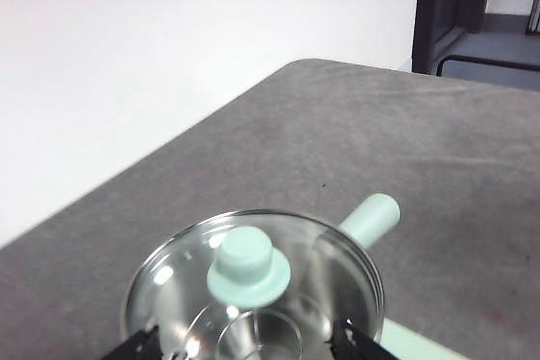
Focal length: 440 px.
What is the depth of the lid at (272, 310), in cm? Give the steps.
Actual size ≈ 15.8 cm
Edges: (124, 330), (382, 297)
Size in pixels = sqrt((382 - 124)^2 + (330 - 297)^2) = 260 px
Distance from the camera = focal length * actual size / size in pixels = 440 * 15.8 / 260 = 26.7 cm
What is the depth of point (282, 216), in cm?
32.6
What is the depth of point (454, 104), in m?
0.706
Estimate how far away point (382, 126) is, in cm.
68.3
